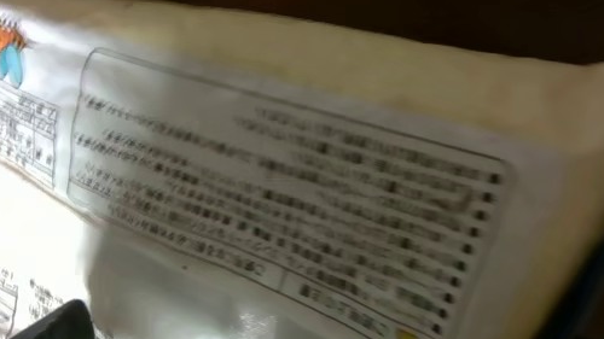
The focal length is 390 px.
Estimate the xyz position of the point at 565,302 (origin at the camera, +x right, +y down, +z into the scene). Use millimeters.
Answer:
(46, 24, 73)

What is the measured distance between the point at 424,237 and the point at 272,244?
0.03 metres

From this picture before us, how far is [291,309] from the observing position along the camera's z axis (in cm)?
8.4

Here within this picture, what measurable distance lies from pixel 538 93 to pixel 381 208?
0.04 metres

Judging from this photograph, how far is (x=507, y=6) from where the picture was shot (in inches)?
3.23

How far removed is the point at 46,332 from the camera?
2.77 inches

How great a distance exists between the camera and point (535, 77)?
0.08m

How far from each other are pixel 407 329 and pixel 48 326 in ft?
0.23

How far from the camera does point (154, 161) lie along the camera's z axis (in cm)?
9.5

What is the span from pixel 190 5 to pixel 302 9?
34mm

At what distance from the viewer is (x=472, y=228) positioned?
7.4 centimetres

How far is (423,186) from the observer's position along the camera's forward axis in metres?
0.08

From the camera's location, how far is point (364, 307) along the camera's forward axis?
0.262 feet

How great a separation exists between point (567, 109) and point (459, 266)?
34 millimetres

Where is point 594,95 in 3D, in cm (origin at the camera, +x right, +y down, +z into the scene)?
(5.1, -1.3, 7.4)

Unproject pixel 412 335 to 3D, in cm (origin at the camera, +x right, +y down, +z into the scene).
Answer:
(2.1, 3.2, 7.7)

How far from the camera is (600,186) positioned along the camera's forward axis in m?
0.07
